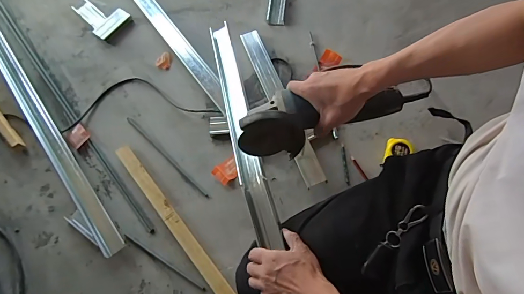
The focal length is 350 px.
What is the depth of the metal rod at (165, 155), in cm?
87.9
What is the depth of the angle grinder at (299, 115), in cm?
57.3
